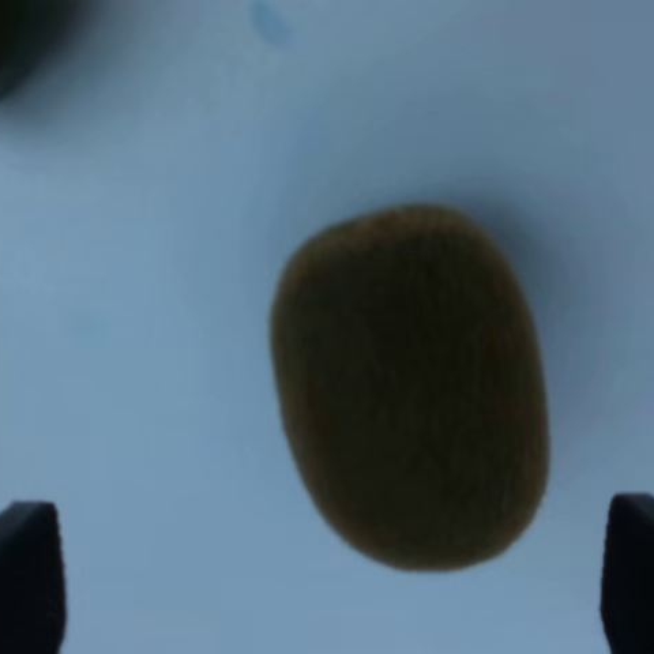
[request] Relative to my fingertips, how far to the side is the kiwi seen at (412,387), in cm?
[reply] It comes to 1.9 cm to the right.
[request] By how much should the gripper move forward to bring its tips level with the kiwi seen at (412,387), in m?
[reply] 0.048 m forward.
